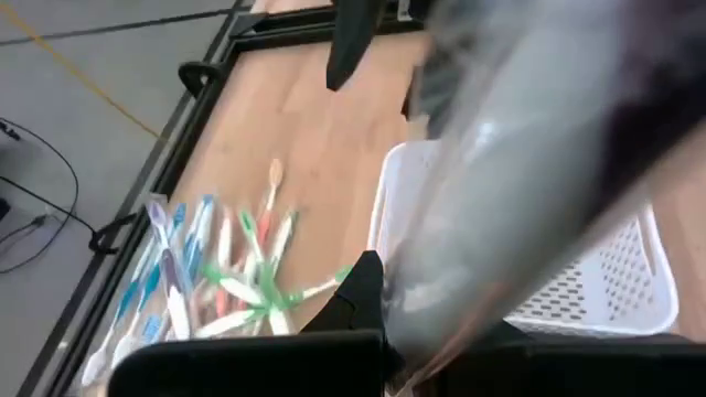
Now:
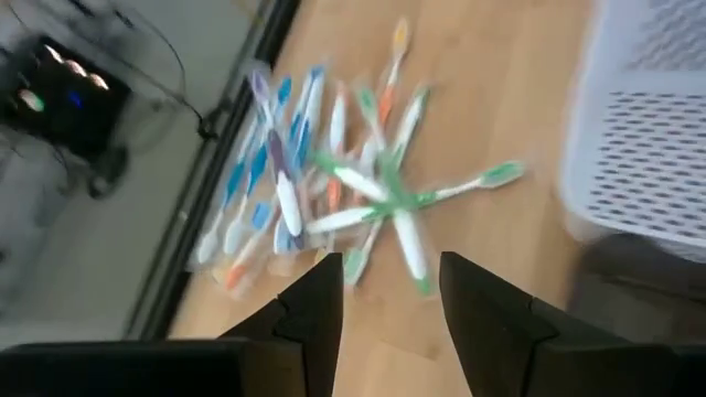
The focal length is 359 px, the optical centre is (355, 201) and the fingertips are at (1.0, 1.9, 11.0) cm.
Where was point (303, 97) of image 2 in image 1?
[196, 220]
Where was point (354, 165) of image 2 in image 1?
[238, 276]
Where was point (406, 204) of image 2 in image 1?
[279, 305]
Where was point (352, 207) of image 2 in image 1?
[236, 311]
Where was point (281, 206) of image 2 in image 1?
[172, 317]
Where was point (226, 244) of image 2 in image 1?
[114, 361]
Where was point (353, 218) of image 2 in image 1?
[236, 321]
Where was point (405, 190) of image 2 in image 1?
[278, 293]
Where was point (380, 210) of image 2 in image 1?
[259, 311]
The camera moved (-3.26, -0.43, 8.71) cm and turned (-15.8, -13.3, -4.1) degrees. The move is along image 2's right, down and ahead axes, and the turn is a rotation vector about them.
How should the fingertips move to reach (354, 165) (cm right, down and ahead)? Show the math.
In image 1: (238, 276)
Lens distortion: small
With the camera's turn undone = (238, 276) rotated by (15.8, 13.3, 4.1) degrees = (325, 169)
Shift in x = 325 − 354 = -29 px
Pixels from centre = 325 − 355 = -30 px
Depth = (focal length × move right − pixels from centre × move ahead) / shift = (359 × (-3.26) − (-30) × 8.71) / (-29) = (-1170.34 − (-261.3)) / (-29) = -909.04 / (-29) = 31.3 cm
Right of the camera = (x − centre x) × depth / focal length = (354 − 355) × 31.3 / 359 = -0.1 cm
Down from the camera = (y − centre y) × depth / focal length = (165 − 201) × 31.3 / 359 = -3.1 cm
Offset = (right, down, depth) − fingertips = (-0.1, -3.1, 31.3) − (1.0, 1.9, 11.0) = (-1.1, -5.0, 20.3) cm
If I closed now, would that point be between the fingertips? no
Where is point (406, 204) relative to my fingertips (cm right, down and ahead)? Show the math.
In image 1: (279, 305)
Lens distortion: small
With the camera's turn undone = (279, 305) rotated by (15.8, 13.3, 4.1) degrees = (362, 199)
Shift in x = 362 − 406 = -44 px
Pixels from centre = 362 − 355 = 7 px
Depth = (focal length × move right − pixels from centre × move ahead) / shift = (359 × (-3.26) − 7 × 8.71) / (-44) = (-1170.34 − 60.97) / (-44) = -1231.31 / (-44) = 28.0 cm
Right of the camera = (x − centre x) × depth / focal length = (406 − 355) × 28.0 / 359 = 4.0 cm
Down from the camera = (y − centre y) × depth / focal length = (204 − 201) × 28.0 / 359 = 0.2 cm
Offset = (right, down, depth) − fingertips = (4.0, 0.2, 28.0) − (1.0, 1.9, 11.0) = (3.0, -1.7, 17.0) cm
If I closed now, would that point be between the fingertips? no
